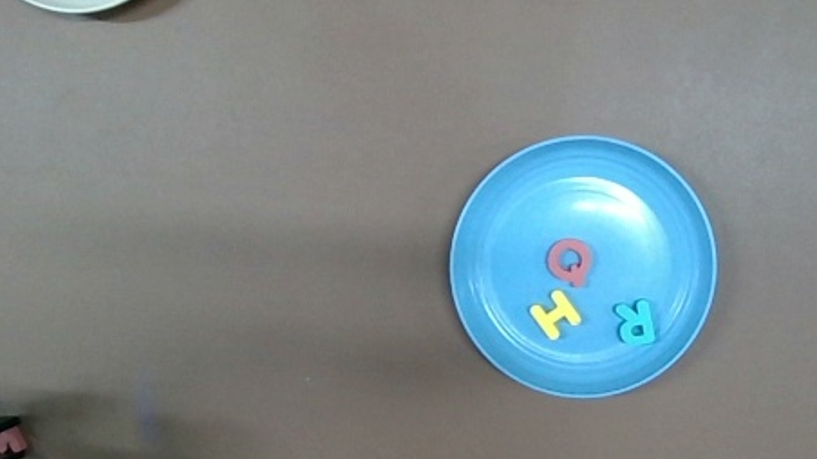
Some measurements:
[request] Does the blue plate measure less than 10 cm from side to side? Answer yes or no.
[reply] No.
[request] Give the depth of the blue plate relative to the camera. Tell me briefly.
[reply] The blue plate is at a depth of 53.6 cm.
